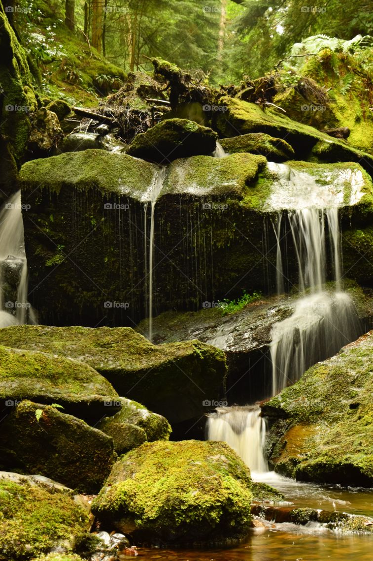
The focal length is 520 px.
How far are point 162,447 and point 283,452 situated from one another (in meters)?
2.98

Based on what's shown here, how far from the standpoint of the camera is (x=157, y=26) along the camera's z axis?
2220 cm

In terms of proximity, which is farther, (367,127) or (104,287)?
(367,127)

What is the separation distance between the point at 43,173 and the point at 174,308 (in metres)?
3.78

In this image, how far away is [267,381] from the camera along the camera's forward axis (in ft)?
29.1

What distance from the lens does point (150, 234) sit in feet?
33.4

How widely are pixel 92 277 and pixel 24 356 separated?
215 inches

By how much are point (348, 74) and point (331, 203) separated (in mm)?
7101

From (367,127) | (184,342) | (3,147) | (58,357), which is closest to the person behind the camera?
(58,357)

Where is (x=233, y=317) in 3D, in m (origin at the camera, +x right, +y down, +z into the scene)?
(0.89, 0.71, 9.91)

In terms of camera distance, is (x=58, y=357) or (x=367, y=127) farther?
(x=367, y=127)

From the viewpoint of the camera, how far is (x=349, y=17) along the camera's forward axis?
1773cm

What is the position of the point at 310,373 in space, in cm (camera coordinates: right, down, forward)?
(180, 136, 758)

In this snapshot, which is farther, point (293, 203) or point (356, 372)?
point (293, 203)

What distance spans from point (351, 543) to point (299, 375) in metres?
5.35

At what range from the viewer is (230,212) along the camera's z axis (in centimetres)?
996

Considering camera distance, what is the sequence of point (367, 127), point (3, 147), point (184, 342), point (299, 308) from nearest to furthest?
point (184, 342) → point (299, 308) → point (3, 147) → point (367, 127)

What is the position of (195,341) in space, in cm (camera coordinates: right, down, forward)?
(11, 79, 672)

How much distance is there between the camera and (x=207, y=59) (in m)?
24.0

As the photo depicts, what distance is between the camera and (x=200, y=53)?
2339 centimetres

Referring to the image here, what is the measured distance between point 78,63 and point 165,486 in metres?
18.8

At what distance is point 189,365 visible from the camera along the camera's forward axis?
20.9ft

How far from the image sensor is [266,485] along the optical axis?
15.9ft
